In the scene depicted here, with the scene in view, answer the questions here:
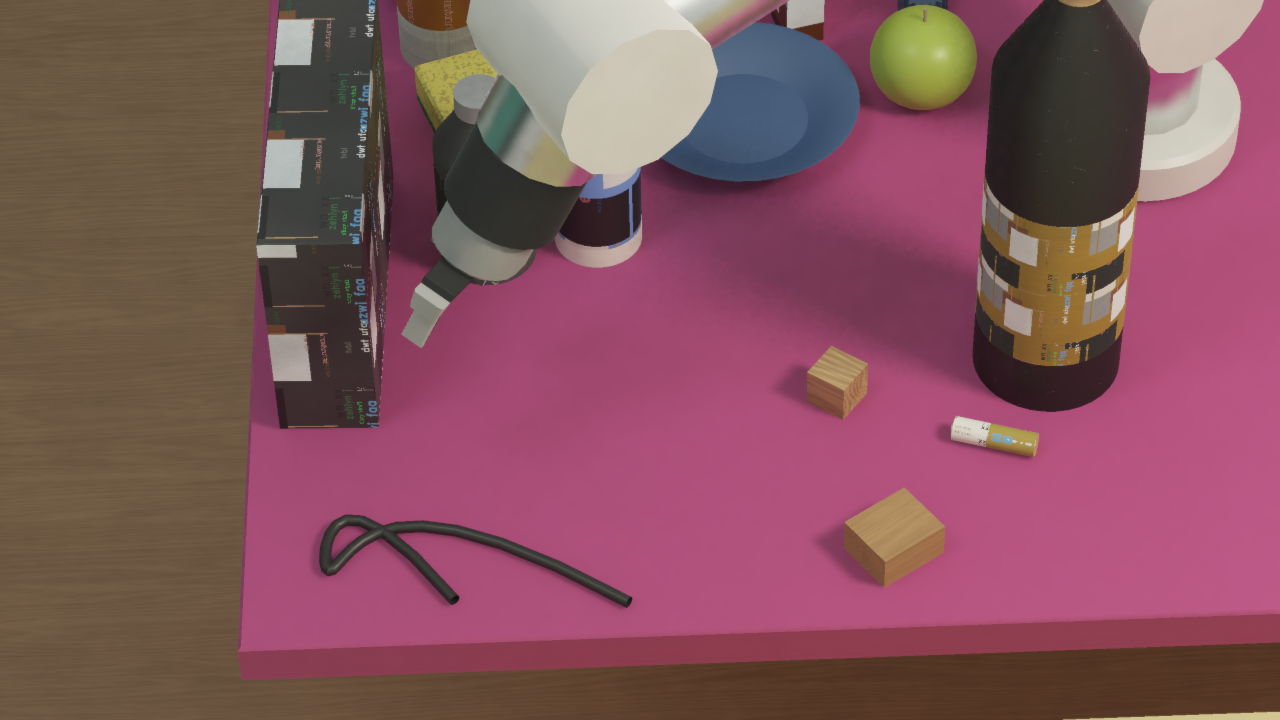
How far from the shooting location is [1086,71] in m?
2.103

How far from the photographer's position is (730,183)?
7.938 ft

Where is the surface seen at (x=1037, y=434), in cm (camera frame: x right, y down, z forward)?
(23.2, 4.4, 225.3)

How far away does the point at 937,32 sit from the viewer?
242.1cm

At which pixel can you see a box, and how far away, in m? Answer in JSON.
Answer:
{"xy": [326, 214], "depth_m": 2.185}

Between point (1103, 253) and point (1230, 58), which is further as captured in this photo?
point (1230, 58)

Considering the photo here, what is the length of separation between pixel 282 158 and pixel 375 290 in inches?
4.15

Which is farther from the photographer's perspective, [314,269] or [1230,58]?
[1230,58]

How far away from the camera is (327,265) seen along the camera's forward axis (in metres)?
2.182

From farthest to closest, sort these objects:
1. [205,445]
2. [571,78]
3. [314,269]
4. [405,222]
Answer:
[205,445] > [405,222] > [314,269] > [571,78]

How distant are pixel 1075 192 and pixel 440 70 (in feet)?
1.596

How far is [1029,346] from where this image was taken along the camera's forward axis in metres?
2.246

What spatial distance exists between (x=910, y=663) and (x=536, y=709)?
319 millimetres

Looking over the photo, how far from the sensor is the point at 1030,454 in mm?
2253

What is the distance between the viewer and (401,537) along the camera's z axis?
2.226 meters

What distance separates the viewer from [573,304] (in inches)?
92.54

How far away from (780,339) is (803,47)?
243 millimetres

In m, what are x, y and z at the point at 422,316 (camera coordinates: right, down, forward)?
(-0.121, -0.024, 2.149)
